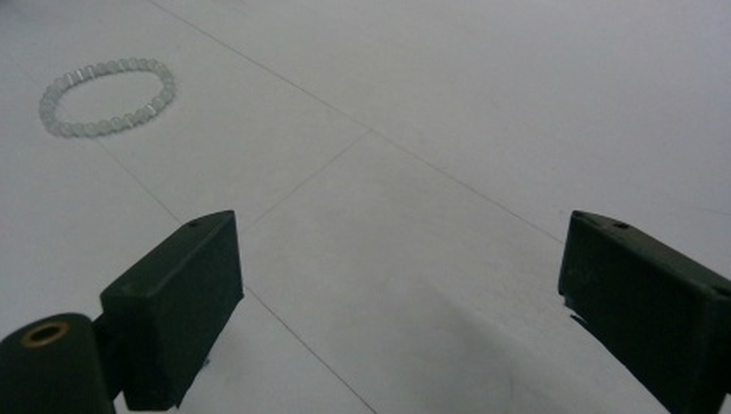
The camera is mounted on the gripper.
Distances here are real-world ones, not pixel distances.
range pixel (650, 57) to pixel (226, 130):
25 centimetres
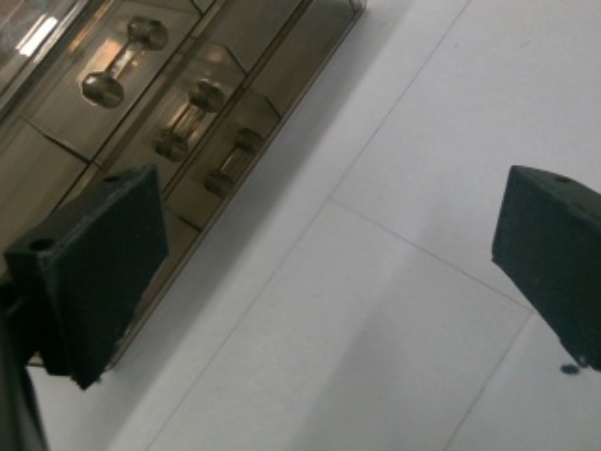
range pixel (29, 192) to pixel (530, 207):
15 centimetres
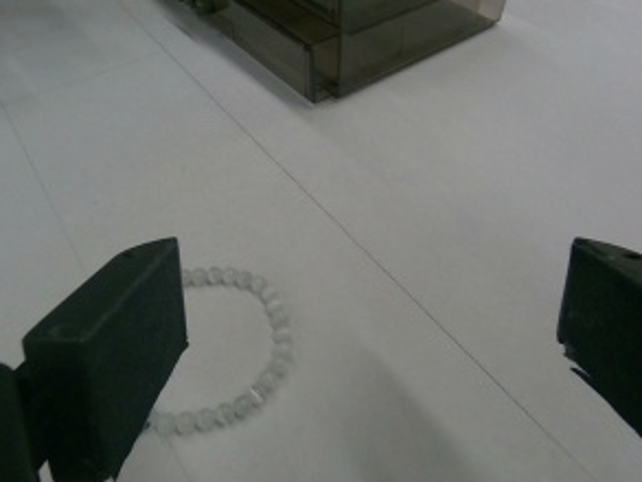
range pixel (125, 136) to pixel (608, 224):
22 centimetres
